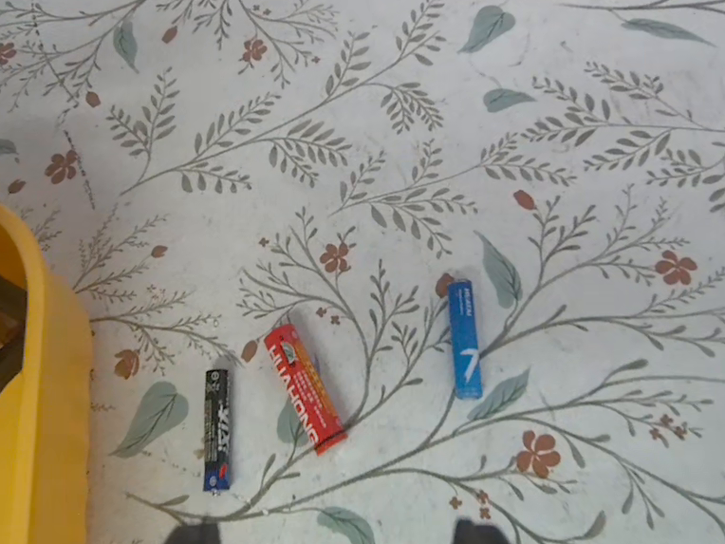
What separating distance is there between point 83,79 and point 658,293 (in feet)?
0.941

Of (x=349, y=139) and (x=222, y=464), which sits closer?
(x=222, y=464)

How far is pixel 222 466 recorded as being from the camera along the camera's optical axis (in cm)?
24.7

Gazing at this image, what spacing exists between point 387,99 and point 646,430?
0.553ft

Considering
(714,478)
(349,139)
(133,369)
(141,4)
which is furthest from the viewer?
(141,4)

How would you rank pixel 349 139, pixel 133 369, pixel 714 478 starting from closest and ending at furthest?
1. pixel 714 478
2. pixel 133 369
3. pixel 349 139

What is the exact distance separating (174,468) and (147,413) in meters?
0.024

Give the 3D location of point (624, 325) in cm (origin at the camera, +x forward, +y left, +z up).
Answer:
(26.0, -10.3, -1.8)

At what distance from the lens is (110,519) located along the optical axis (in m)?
0.251

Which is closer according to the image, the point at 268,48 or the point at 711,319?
the point at 711,319

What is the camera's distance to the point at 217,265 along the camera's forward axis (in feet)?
0.919

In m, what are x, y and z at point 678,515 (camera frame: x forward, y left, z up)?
(0.240, -0.111, -0.078)

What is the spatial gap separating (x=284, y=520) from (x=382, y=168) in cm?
14.2

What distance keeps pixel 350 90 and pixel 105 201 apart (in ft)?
0.416

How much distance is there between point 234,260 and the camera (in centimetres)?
28.0

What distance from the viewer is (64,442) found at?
0.734ft

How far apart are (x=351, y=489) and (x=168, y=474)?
0.237ft

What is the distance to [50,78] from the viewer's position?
12.54 inches

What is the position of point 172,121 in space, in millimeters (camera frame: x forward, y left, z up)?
(305, 95, 70)

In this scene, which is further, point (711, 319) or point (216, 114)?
point (216, 114)

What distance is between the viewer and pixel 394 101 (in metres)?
0.298

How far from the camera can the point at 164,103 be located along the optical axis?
0.309 m

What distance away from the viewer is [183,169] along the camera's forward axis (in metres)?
0.296
